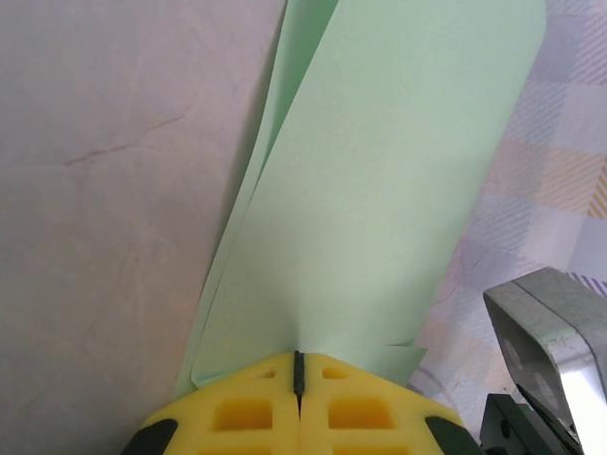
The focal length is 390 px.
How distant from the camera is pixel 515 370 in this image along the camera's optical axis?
0.441 feet

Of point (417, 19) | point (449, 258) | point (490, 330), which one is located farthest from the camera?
point (490, 330)

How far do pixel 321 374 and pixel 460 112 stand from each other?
0.248 feet

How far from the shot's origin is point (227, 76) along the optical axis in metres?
0.059

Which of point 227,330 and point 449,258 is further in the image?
point 449,258

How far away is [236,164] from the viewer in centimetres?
6.5

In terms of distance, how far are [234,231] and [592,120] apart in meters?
0.374

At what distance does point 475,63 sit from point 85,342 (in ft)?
0.351

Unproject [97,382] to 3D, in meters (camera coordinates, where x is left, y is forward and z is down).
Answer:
(0.031, 0.057, 0.023)

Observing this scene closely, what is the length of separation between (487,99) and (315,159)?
65 millimetres

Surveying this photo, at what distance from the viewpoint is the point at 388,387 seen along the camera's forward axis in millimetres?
72

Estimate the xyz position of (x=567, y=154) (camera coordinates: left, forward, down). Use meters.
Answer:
(-0.194, 0.290, -0.054)

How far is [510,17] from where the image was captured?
0.107 m

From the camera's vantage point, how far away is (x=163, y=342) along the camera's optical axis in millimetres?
65

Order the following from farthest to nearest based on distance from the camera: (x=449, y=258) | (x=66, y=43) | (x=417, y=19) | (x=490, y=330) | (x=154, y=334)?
(x=490, y=330), (x=449, y=258), (x=417, y=19), (x=154, y=334), (x=66, y=43)

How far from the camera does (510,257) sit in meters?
0.243

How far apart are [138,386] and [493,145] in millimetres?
117

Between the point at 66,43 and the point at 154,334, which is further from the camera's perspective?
the point at 154,334

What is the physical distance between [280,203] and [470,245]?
0.127 m

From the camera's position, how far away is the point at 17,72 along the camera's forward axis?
40mm

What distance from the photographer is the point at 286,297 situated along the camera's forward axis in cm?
8.4

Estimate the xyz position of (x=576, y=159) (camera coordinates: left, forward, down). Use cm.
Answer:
(-22.7, 32.8, -5.7)
